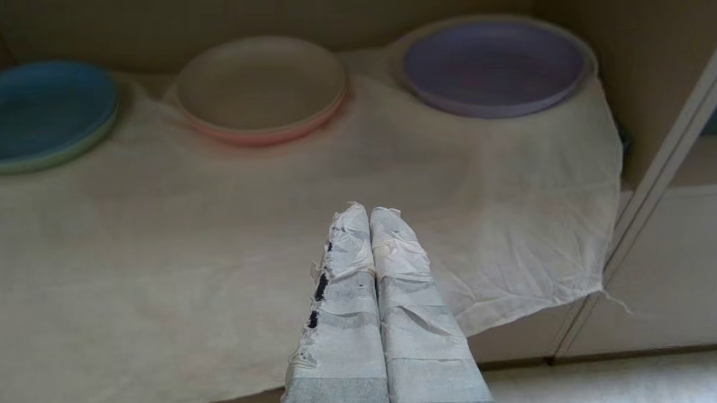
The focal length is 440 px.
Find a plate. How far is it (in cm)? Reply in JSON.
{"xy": [494, 66], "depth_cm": 53.5}
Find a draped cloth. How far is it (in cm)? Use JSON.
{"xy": [167, 270], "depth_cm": 44.2}
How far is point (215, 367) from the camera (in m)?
0.449
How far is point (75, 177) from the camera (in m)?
0.473
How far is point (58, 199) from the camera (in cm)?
46.1
